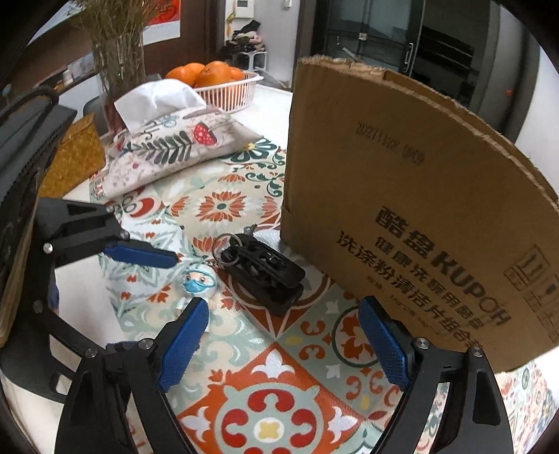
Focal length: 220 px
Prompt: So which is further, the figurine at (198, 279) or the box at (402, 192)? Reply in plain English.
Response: Comparing the figurine at (198, 279) with the box at (402, 192), the object at greater depth is the figurine.

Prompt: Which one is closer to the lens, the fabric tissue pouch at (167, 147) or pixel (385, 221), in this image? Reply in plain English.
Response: Depth-wise, of the fabric tissue pouch at (167, 147) and pixel (385, 221), the nearer is pixel (385, 221).

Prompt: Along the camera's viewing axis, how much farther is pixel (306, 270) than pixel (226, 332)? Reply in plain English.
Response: Measured from the camera, pixel (306, 270) sits behind pixel (226, 332) by 3.8 cm.

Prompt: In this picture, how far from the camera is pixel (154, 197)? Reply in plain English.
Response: From where the picture was taken, pixel (154, 197) is about 22.8 cm away.

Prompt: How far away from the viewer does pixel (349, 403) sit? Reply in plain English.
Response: From where the picture was taken, pixel (349, 403) is about 11.5 cm away.

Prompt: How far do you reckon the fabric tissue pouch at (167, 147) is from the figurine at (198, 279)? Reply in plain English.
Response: The real-world distance between the fabric tissue pouch at (167, 147) and the figurine at (198, 279) is approximately 18.2 cm.

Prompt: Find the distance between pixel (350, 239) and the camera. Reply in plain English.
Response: The estimated depth of pixel (350, 239) from the camera is 12.9 cm.

